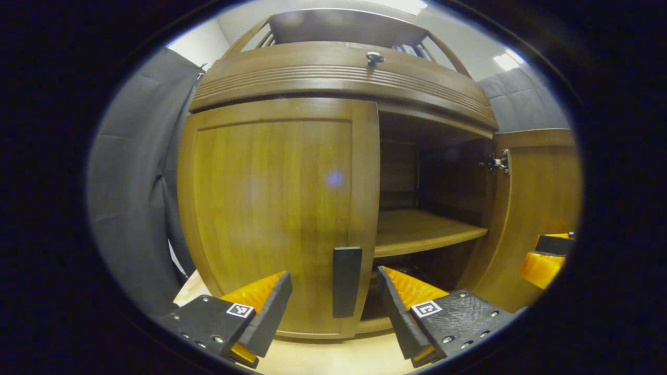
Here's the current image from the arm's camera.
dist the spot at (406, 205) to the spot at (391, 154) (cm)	23.5
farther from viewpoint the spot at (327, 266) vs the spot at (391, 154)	spot at (391, 154)
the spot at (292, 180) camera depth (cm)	19.3
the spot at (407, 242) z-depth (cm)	25.7
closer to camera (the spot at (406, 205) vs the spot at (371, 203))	spot at (371, 203)
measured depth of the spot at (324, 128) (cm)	19.0
